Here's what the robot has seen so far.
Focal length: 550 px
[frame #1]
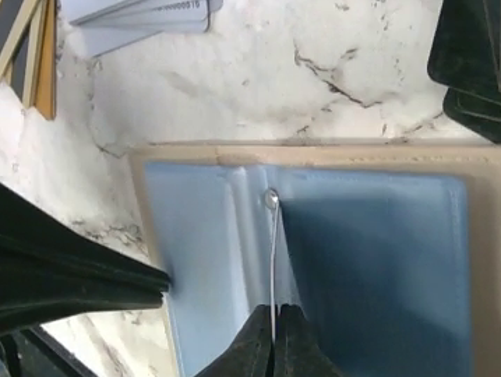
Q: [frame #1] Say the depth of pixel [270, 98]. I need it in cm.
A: 16.0cm
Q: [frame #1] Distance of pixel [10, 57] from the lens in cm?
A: 27.2cm
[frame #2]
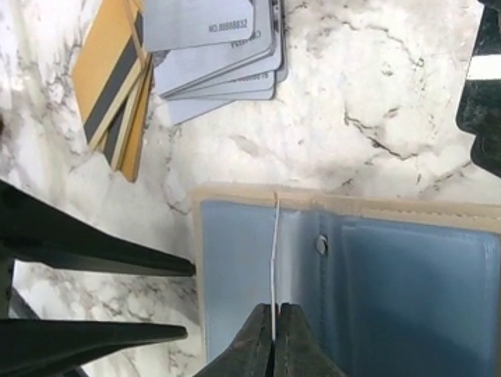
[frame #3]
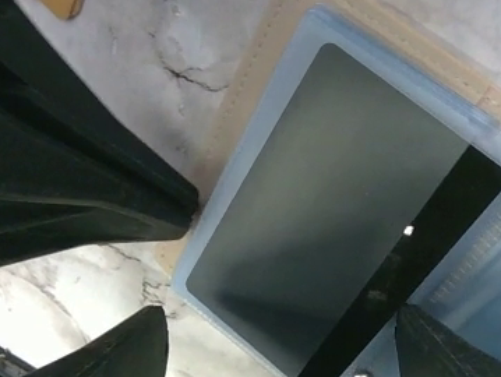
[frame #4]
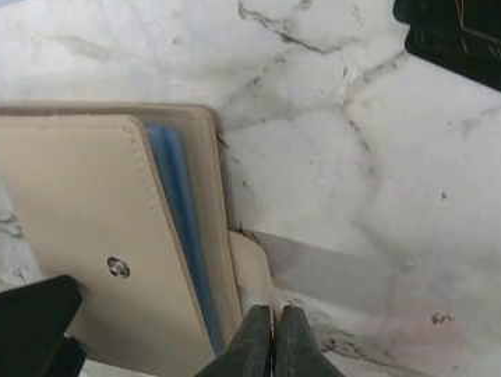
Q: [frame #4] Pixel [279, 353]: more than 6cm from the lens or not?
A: Yes
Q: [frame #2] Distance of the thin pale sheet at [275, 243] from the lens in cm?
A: 16.5cm
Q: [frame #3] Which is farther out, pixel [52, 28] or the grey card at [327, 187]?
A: Pixel [52, 28]
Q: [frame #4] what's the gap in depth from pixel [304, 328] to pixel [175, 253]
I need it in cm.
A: 5.0cm
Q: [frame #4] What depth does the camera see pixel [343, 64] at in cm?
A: 14.9cm
